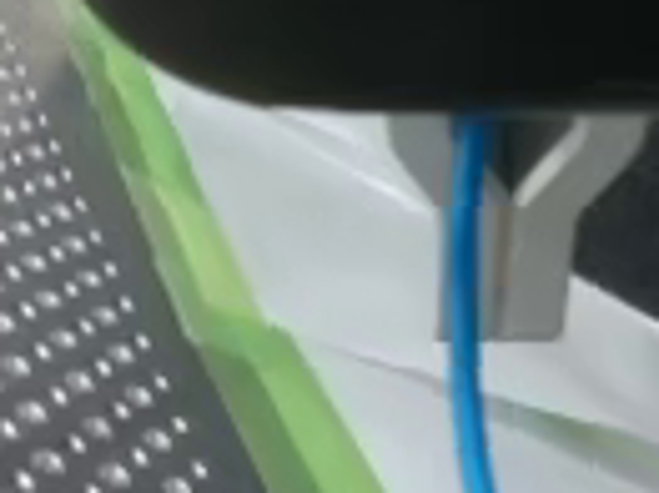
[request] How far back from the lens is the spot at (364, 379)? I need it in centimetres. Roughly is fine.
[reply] 55
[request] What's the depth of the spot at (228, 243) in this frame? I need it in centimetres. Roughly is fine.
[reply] 59
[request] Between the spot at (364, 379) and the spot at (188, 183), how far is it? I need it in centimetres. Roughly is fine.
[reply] 12
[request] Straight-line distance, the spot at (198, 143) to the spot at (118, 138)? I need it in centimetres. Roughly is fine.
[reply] 6
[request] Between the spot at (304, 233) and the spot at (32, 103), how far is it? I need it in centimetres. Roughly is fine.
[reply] 13
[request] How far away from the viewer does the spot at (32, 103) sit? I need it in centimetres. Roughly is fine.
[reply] 60
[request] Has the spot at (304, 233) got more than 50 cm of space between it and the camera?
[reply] Yes.
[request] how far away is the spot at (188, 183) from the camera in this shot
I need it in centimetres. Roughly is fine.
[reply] 62
